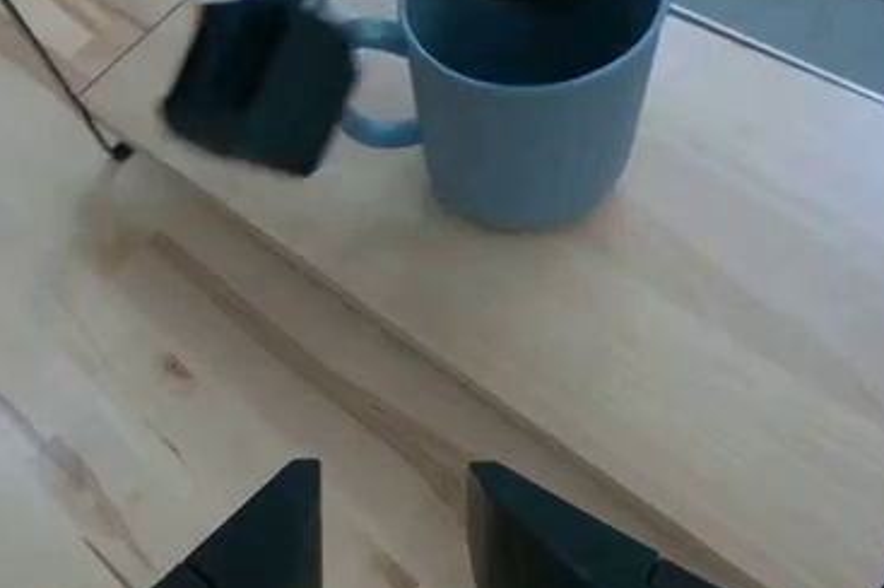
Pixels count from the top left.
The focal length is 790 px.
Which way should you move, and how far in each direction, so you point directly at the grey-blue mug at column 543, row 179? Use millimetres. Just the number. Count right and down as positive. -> (62, -17)
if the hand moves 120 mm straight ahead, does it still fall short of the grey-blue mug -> yes
